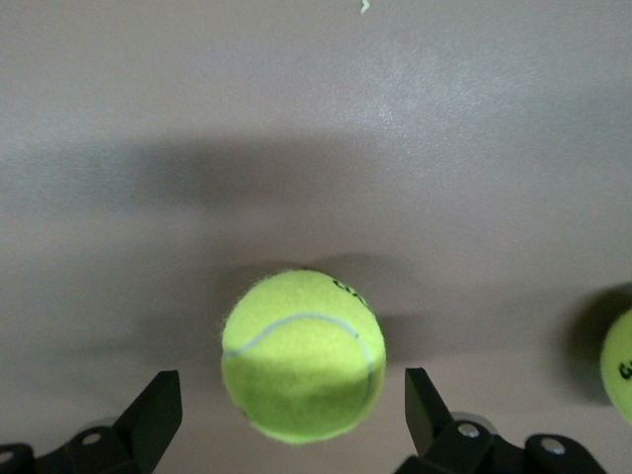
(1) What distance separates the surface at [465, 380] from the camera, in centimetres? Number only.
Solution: 19.3
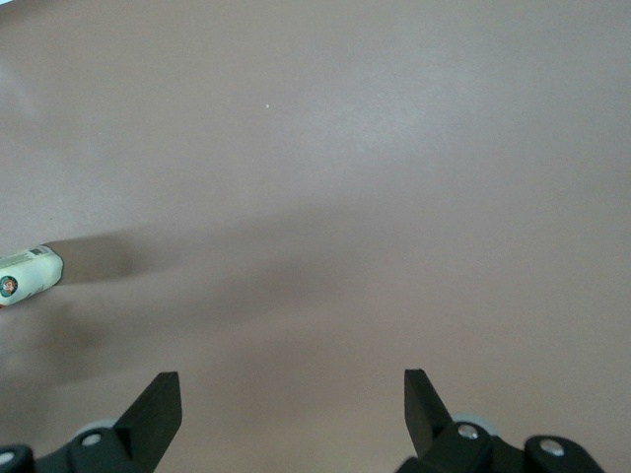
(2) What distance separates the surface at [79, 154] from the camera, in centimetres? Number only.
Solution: 58.9
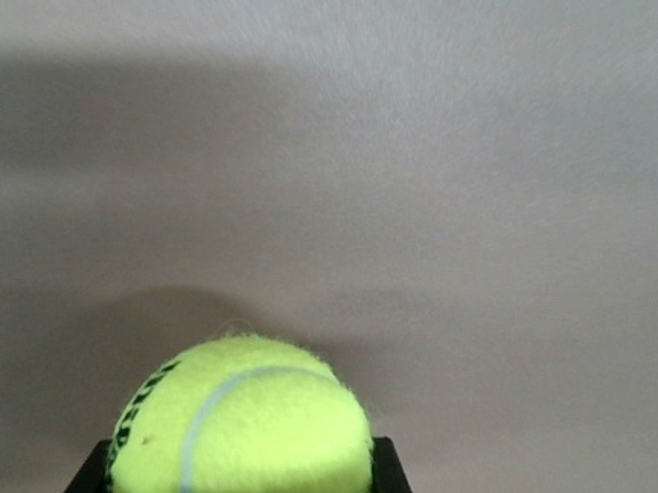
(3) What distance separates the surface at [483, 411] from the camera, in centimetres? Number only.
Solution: 20.8
